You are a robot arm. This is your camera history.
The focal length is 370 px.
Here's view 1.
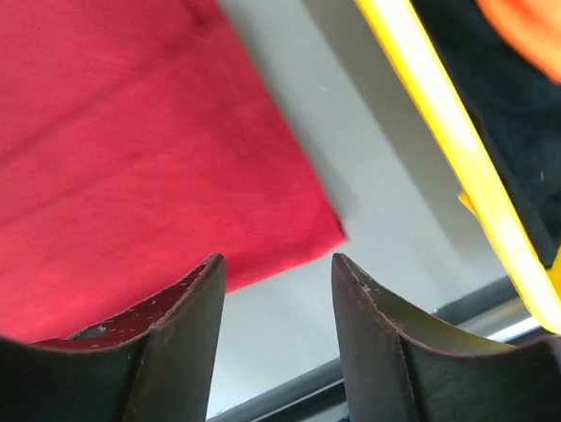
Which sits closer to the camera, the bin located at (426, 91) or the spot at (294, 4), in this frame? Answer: the bin located at (426, 91)
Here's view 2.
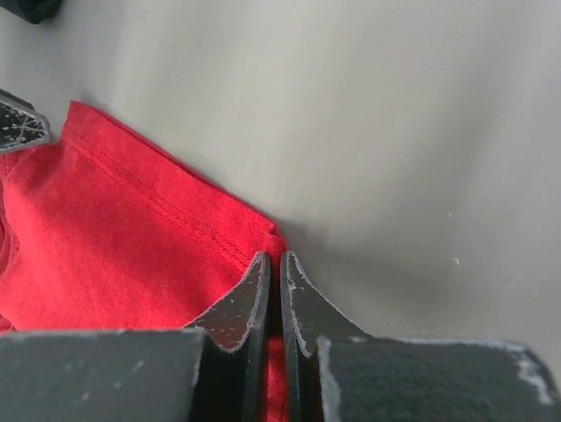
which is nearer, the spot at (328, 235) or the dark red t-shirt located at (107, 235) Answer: the spot at (328, 235)
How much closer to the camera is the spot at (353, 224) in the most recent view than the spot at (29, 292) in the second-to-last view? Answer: 9.5 cm
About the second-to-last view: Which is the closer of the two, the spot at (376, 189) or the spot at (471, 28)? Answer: the spot at (471, 28)
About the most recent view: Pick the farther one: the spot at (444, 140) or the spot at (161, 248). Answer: the spot at (161, 248)
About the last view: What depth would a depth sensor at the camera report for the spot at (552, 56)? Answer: 11.1 cm
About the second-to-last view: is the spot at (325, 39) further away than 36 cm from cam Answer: no
